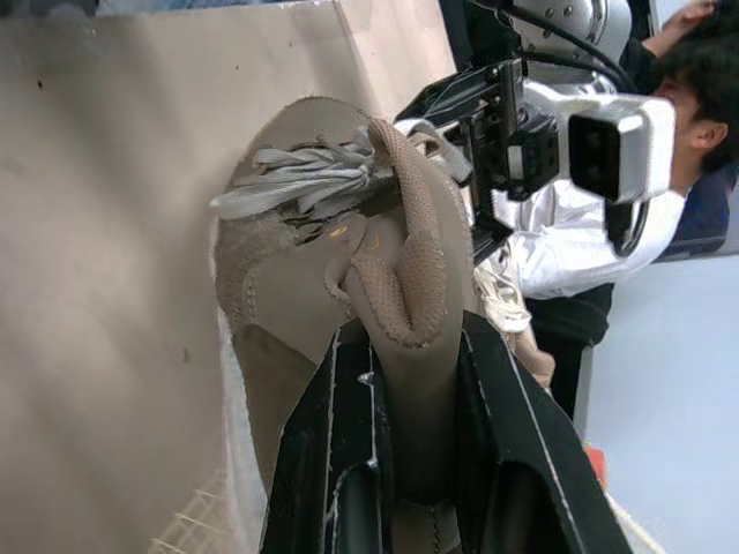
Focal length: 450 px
Find the depth of the spot at pixel 215,139. I need it in millimetres. Tell me briefly.
About 296 mm.
Range to the spot at pixel 28,329? I need it in millimetres. Tell me briefly.
Depth: 203 mm.
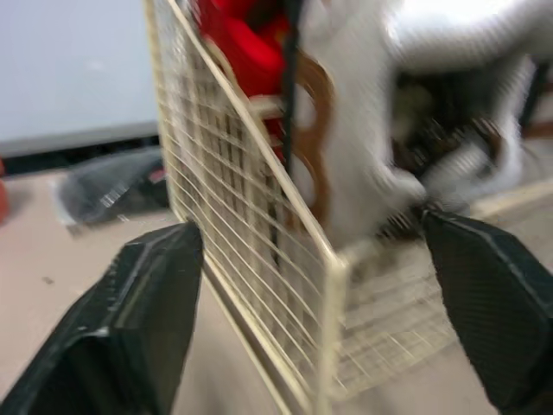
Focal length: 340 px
Find the depth of the spot at pixel 407,233. I need it in millimetres. Tell me briefly.
About 105 mm.
Range to the spot at pixel 216,312? I need it in millimetres. Tell me briefly.
Depth: 242 mm.
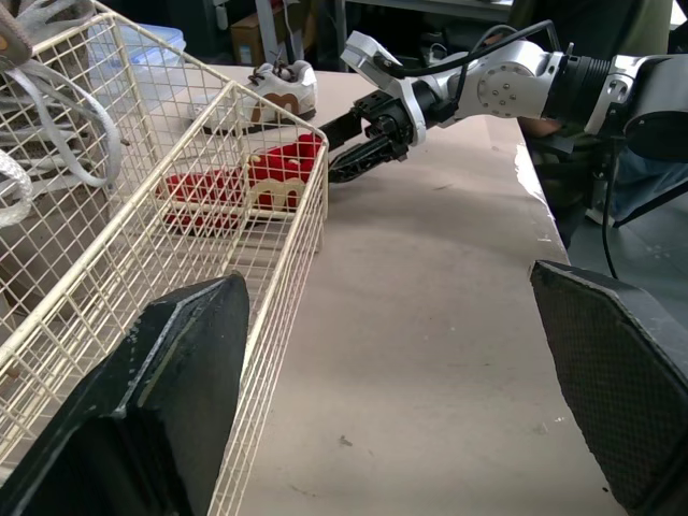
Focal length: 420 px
Find the depth of the spot at pixel 43,56. I need it in millimetres. Tell me briefly.
About 230 mm.
Range to the spot at pixel 653,340? I need it in millimetres. Tell me briefly.
Depth: 62 mm.
